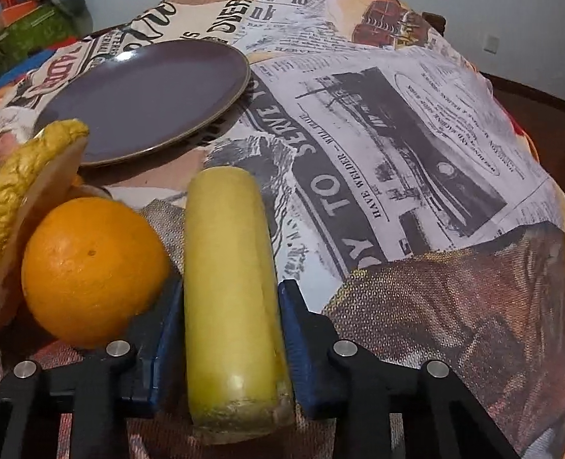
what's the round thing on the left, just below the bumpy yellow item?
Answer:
an orange fruit, probably an orange
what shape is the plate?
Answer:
it's round and fairly flat.
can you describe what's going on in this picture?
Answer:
a black gripper is reaching in around a yellowish-green stick standing or lying on a table covered with a printed, newspaper-style cloth. an orange fruit and a bumpy yellow item are on the left, with a dark plate behind them.
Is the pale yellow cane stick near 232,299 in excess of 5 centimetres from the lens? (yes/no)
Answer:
yes
